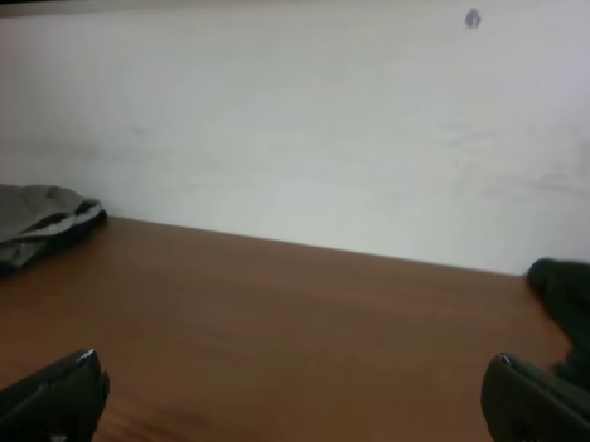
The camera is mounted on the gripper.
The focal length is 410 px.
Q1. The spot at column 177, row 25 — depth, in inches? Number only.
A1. 24.8

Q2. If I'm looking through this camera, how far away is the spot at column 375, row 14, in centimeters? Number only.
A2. 53.1

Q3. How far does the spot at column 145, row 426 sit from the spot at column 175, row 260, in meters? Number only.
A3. 0.314

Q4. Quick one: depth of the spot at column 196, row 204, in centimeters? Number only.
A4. 73.3

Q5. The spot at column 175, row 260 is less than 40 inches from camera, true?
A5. yes

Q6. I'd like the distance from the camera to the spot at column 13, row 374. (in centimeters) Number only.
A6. 39.2

